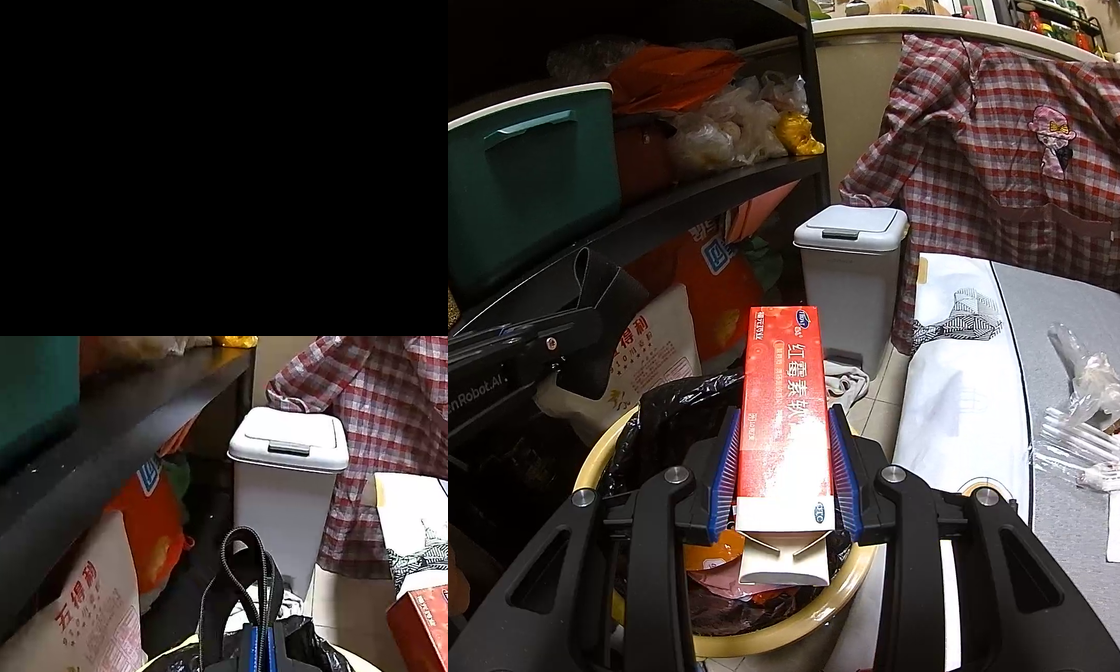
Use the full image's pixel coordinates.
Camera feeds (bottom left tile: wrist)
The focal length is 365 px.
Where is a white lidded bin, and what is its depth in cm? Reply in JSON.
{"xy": [286, 490], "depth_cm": 58.2}
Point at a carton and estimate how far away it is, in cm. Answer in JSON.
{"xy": [445, 661], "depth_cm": 14.3}
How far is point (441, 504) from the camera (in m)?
0.510
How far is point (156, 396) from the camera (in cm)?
31.3
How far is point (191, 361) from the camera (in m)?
0.467
